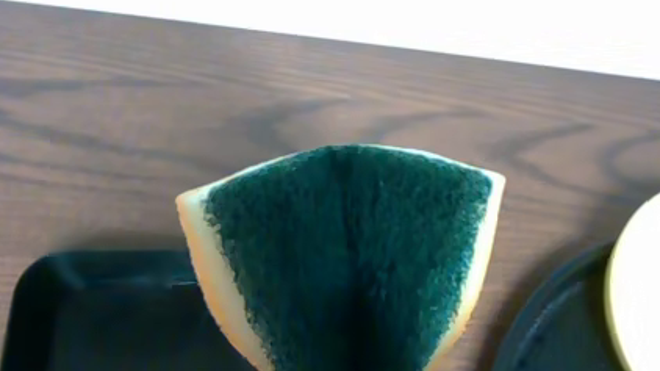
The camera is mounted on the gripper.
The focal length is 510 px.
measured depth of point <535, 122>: 45 cm
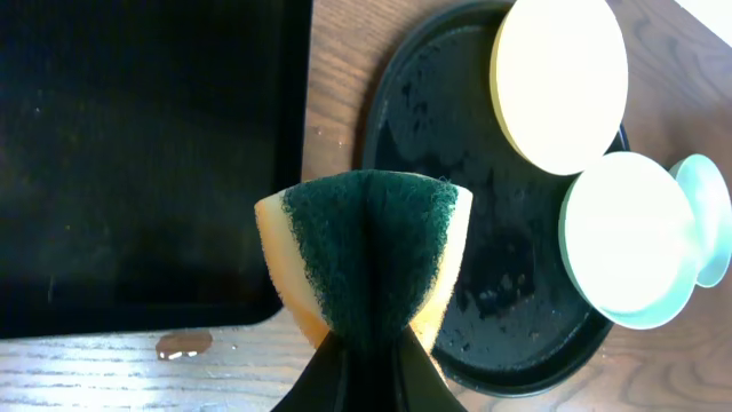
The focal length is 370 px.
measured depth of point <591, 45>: 39 cm
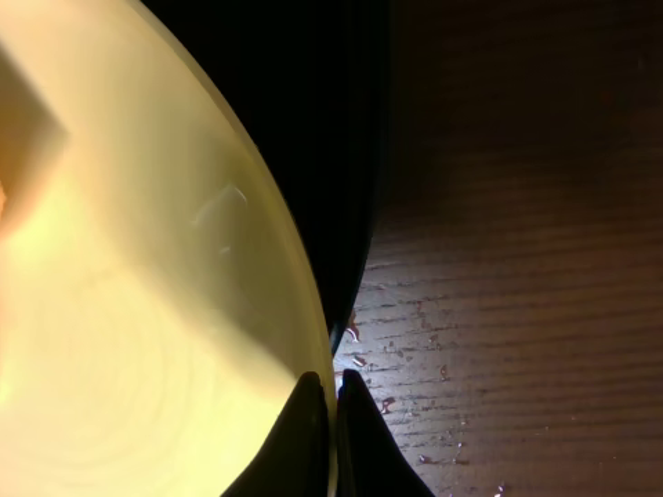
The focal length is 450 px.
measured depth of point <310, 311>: 10 cm
